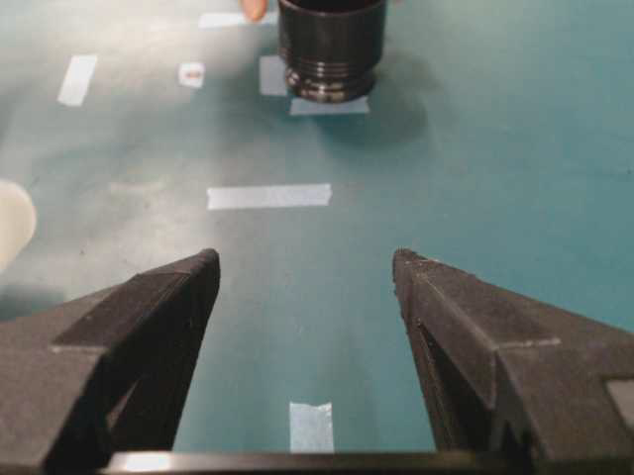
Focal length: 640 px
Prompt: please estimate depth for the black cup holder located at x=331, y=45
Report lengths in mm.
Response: I'd say 408 millimetres.

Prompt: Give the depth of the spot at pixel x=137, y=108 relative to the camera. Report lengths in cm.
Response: Close to 42.9 centimetres.

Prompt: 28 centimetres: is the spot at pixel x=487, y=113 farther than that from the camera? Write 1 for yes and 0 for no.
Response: 1

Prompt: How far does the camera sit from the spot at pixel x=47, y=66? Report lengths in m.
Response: It's roughly 0.464 metres from the lens.

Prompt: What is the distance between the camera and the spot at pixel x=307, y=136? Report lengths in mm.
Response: The spot at pixel x=307, y=136 sits about 409 millimetres away.

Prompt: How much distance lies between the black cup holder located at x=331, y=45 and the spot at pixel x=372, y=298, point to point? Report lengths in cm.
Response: It comes to 17.8 centimetres.

